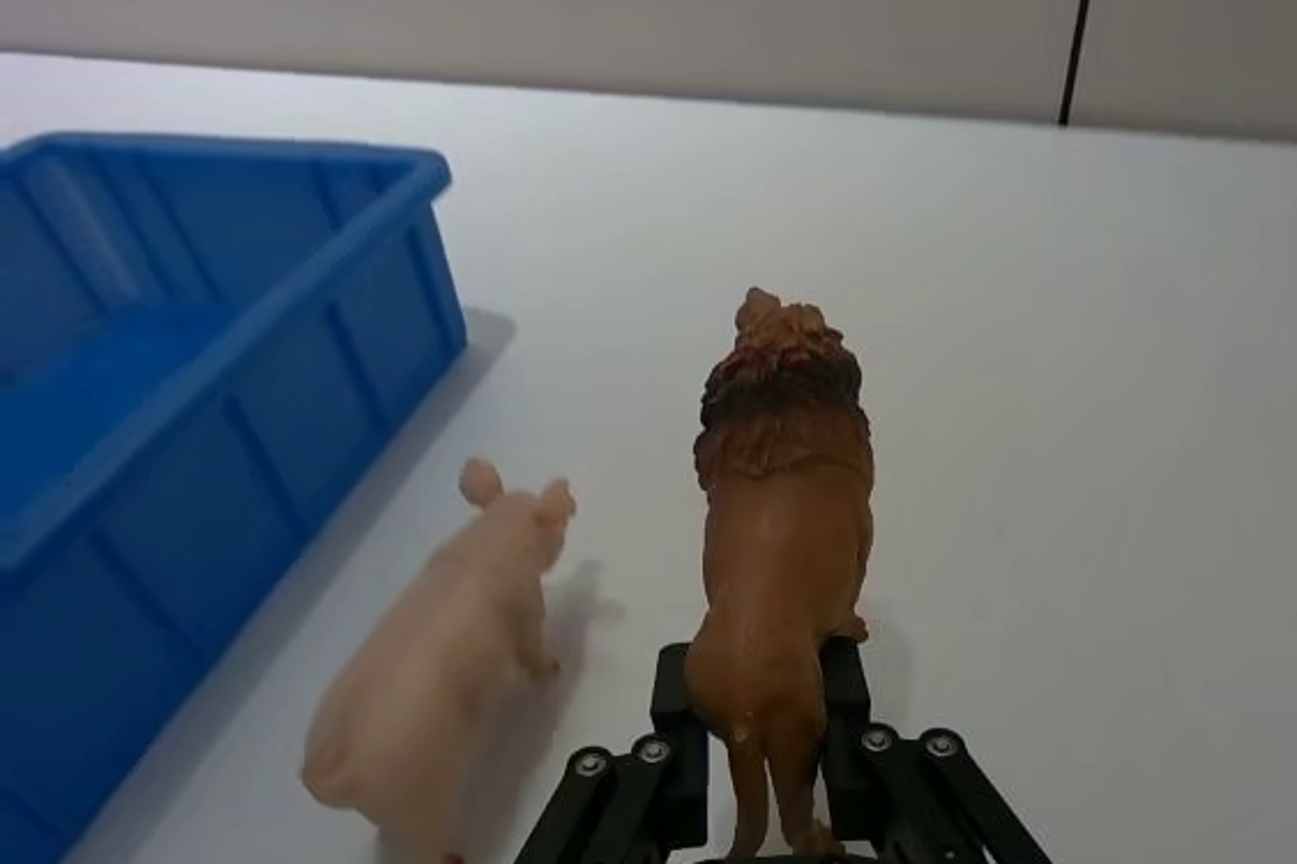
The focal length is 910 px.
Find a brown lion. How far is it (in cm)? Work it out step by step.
Pixel: (786, 468)
Opposite edges: (704, 571), (863, 576)
Apparent size = sqrt((863 - 704)^2 + (576 - 571)^2) = 159 px
True size: about 2.9 cm
Distance = focal length * true size / apparent size = 910 * 2.9 / 159 = 16.6 cm
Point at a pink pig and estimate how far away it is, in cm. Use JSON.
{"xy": [397, 729], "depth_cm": 17.1}
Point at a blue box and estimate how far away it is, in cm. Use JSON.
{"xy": [192, 482], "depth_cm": 22.3}
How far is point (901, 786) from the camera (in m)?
0.14
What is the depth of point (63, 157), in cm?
33.8
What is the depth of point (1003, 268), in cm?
36.4
